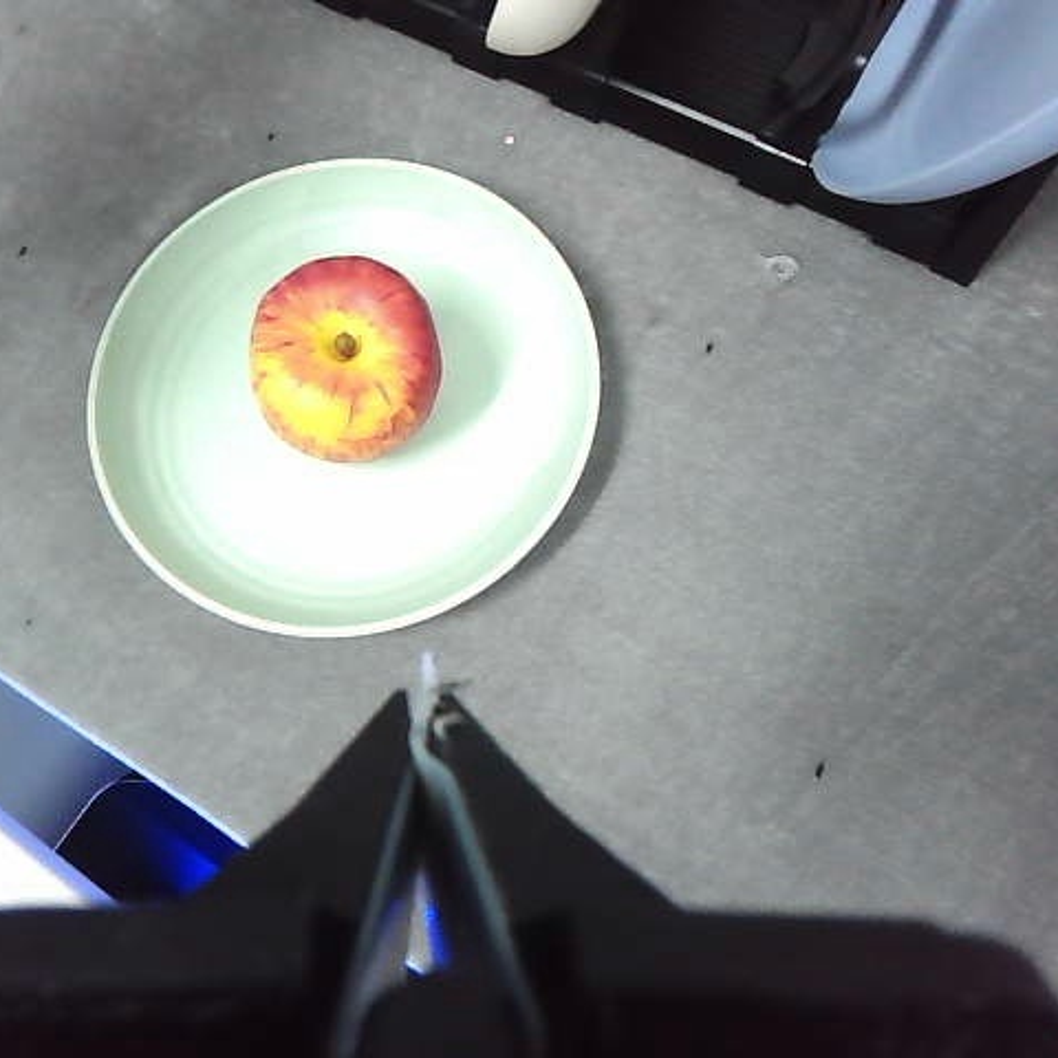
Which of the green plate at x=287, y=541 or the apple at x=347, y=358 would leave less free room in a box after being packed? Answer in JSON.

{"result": "the green plate"}

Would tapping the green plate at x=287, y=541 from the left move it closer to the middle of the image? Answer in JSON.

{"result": "yes"}

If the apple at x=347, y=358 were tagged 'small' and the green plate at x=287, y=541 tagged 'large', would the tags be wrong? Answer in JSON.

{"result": "no"}

